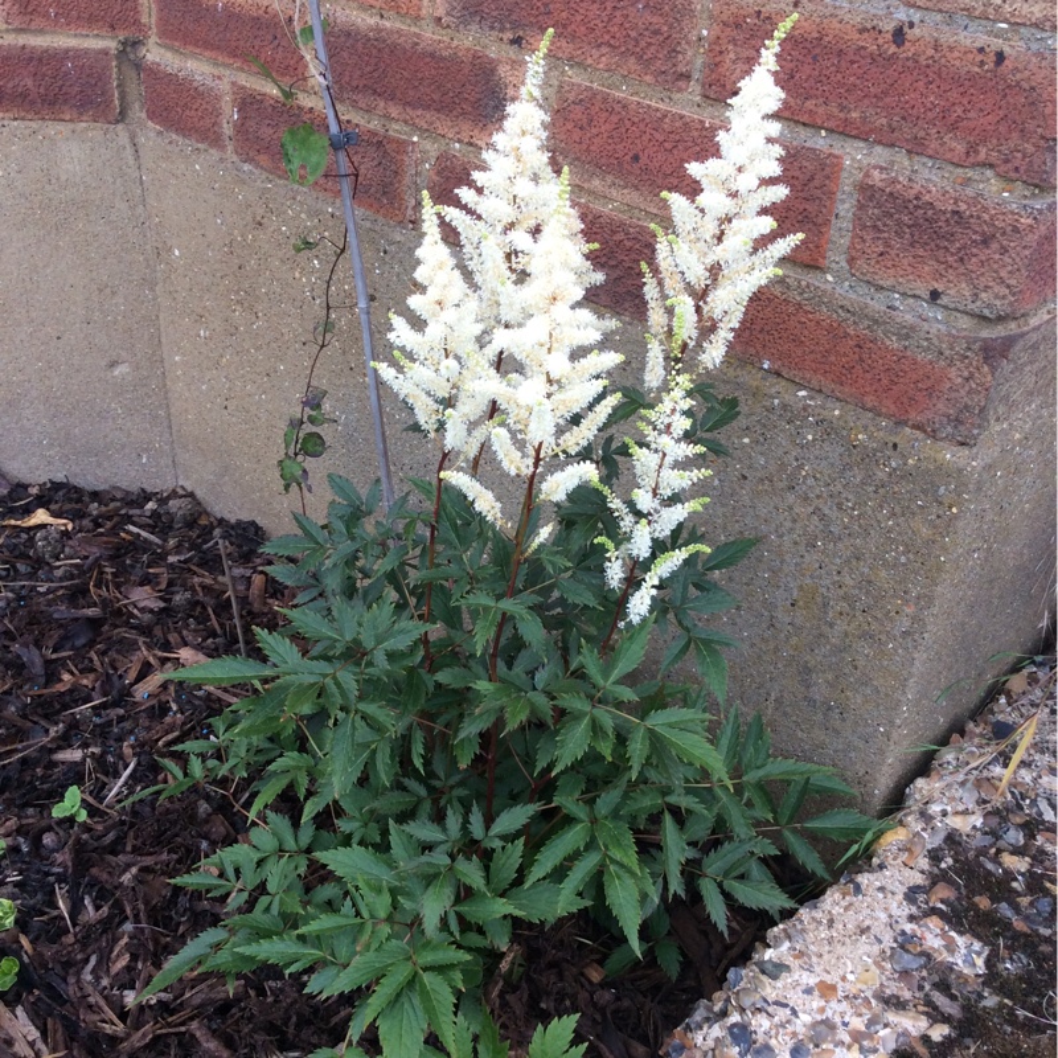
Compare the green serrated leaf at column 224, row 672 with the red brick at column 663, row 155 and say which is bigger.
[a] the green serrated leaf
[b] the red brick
b
